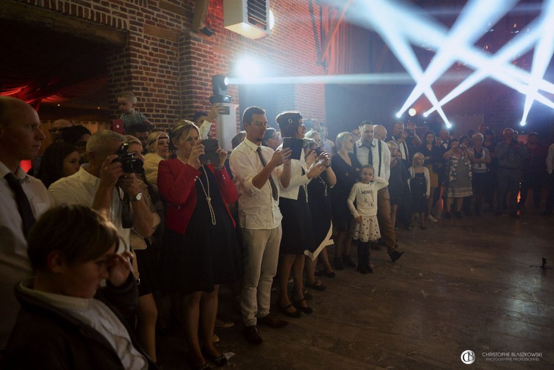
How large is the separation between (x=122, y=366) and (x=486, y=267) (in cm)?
429

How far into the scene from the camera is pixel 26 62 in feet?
19.2

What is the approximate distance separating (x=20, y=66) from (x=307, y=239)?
604cm

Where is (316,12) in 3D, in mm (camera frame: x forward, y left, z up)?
(8188, -935, 4119)

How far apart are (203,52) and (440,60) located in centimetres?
1043

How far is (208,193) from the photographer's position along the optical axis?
2355mm

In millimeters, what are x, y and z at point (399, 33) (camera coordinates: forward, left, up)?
(12898, -4595, 5669)

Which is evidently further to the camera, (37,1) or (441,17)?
(441,17)

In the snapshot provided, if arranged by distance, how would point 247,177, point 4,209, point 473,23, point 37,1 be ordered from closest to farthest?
point 4,209 → point 247,177 → point 37,1 → point 473,23

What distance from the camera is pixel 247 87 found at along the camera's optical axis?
24.6 ft

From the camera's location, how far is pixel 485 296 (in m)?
3.35

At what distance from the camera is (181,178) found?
2.13 meters

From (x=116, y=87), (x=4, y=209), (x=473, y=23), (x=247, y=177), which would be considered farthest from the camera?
(x=473, y=23)

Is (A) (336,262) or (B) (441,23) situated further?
(B) (441,23)

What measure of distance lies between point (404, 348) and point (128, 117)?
3601 millimetres

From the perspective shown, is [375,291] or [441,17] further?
[441,17]

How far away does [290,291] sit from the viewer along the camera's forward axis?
364cm

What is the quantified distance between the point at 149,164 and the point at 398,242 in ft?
12.9

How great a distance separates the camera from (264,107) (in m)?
7.99

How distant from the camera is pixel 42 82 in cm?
682

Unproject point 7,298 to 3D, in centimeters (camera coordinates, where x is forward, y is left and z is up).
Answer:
(127, 99, -42)

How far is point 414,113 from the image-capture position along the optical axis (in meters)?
13.5

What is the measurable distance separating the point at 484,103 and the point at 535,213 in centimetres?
662
